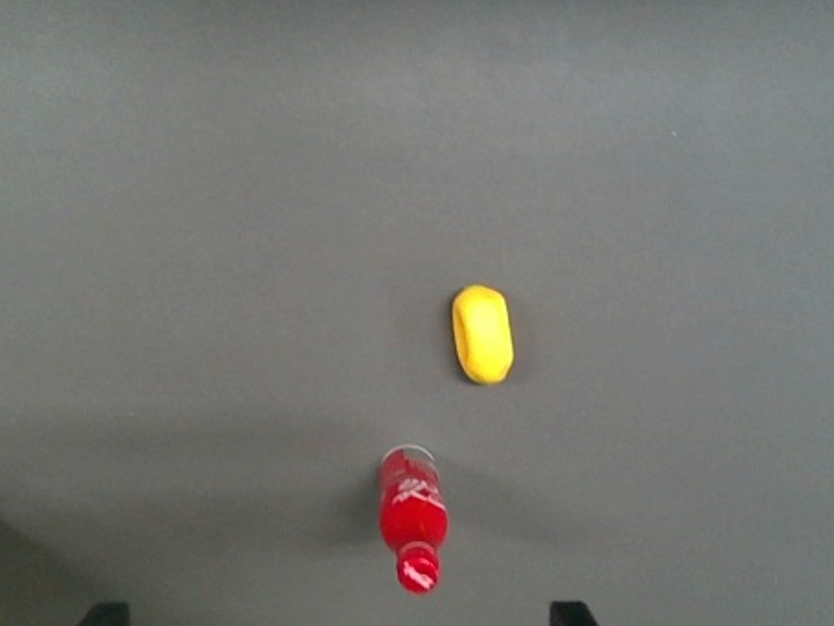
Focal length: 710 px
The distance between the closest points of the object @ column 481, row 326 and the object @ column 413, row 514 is 75mm.
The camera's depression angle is 81 deg.
